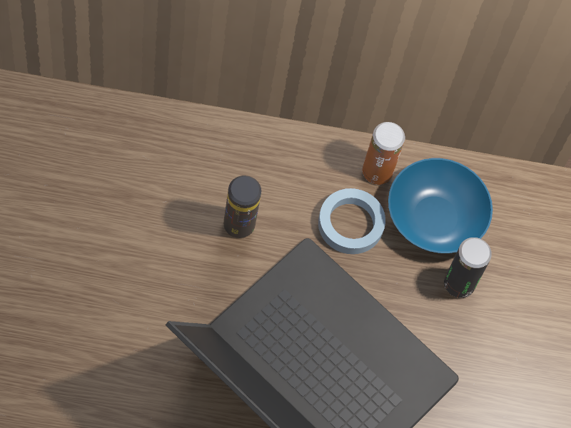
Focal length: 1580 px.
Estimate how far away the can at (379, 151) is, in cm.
259.9
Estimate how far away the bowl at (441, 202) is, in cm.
273.6
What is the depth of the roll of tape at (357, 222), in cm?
260.9
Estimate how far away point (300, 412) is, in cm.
249.1
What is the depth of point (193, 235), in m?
2.62
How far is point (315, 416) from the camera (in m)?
2.49
